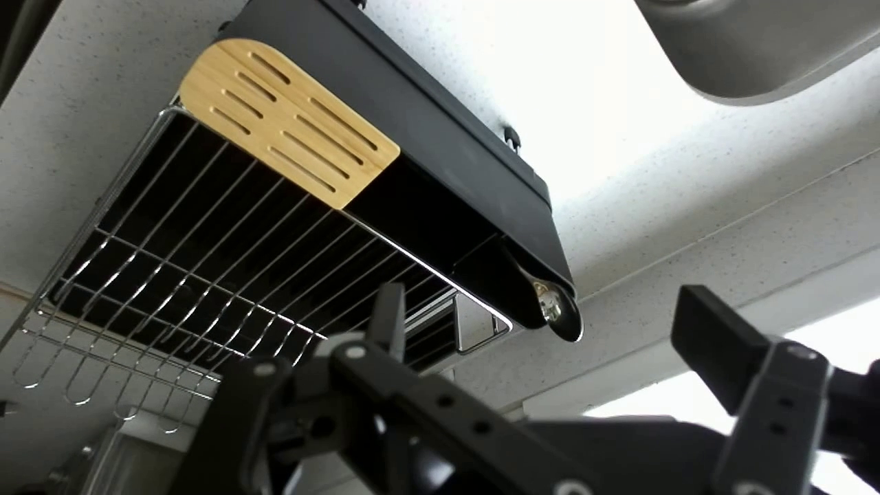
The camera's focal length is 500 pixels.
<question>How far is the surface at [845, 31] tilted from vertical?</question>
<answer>Approx. 1°.</answer>
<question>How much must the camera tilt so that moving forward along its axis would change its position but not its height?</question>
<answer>Approx. 45°.</answer>
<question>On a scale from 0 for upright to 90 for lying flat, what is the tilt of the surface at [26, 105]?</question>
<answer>Approx. 90°.</answer>
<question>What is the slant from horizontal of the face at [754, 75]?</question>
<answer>Approx. 86°.</answer>
